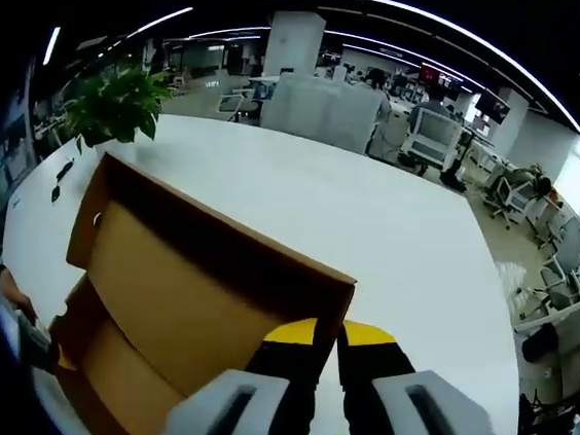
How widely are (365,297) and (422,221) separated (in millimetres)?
313

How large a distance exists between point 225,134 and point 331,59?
17.009ft

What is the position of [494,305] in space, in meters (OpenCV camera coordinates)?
(0.459, 0.205, 0.296)

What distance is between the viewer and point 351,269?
1.201 feet

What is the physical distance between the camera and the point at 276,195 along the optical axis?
1.669 feet

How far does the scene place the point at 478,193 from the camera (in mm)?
2677

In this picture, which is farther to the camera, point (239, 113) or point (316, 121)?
point (239, 113)

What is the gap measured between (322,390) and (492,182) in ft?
13.277

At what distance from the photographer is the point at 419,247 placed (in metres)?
0.425

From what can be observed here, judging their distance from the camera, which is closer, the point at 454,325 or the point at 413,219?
the point at 454,325

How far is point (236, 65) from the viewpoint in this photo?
436.2 centimetres

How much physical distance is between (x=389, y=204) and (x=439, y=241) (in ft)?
0.561

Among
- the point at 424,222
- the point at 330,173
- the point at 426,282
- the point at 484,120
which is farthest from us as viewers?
the point at 484,120

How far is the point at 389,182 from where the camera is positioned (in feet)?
2.079

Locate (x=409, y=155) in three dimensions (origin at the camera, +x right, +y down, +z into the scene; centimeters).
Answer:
(130.3, -70.1, 206.4)

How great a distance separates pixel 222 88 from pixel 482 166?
205.55 inches

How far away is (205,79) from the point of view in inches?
176.00

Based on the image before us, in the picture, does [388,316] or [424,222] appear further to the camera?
[424,222]

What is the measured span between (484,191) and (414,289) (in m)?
3.905

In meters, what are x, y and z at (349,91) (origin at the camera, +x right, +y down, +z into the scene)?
(0.227, -0.527, 0.762)

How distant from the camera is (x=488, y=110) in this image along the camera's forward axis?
1776 millimetres

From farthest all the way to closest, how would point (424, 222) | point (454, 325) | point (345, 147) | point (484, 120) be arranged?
point (484, 120) > point (345, 147) > point (424, 222) > point (454, 325)

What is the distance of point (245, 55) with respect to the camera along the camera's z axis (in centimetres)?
422.9
